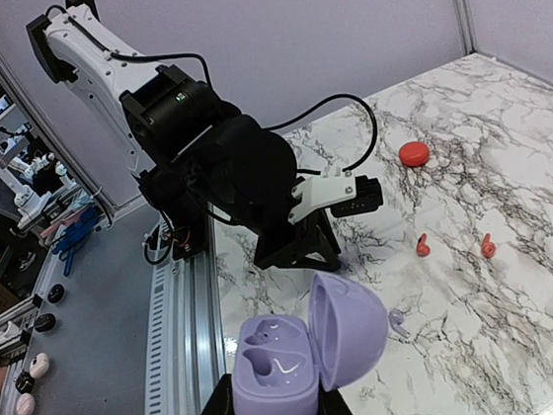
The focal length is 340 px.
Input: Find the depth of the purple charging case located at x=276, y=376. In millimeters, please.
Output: 76 mm
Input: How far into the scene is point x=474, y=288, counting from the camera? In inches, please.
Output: 12.4 in
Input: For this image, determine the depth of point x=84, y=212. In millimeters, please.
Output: 815 mm
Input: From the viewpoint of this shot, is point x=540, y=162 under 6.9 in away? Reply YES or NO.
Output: NO
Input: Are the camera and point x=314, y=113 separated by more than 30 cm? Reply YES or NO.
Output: YES
